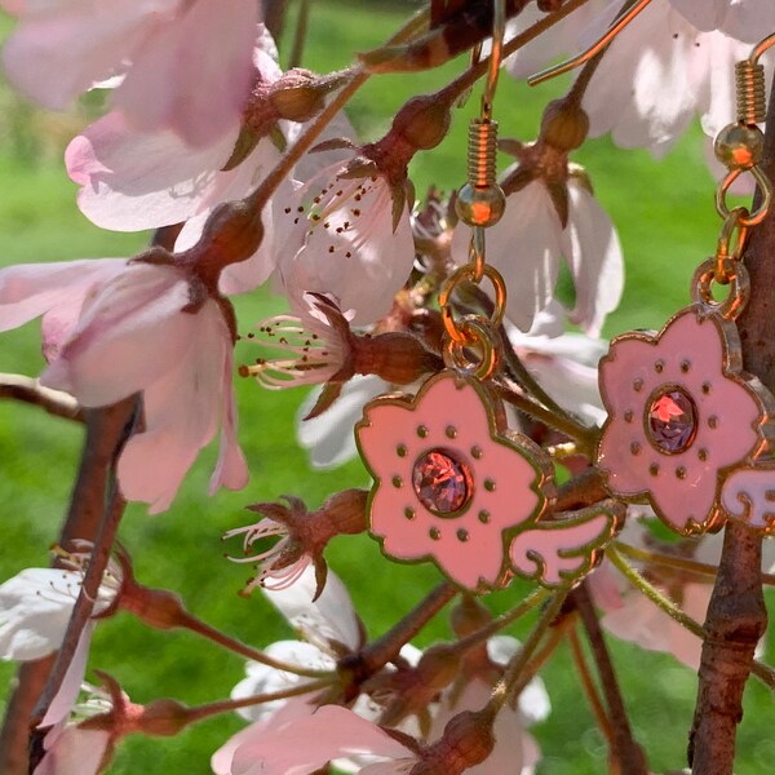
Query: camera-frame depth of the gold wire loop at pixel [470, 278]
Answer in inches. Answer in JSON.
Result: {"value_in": 8.1}
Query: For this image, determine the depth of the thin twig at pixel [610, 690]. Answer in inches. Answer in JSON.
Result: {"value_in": 9.2}
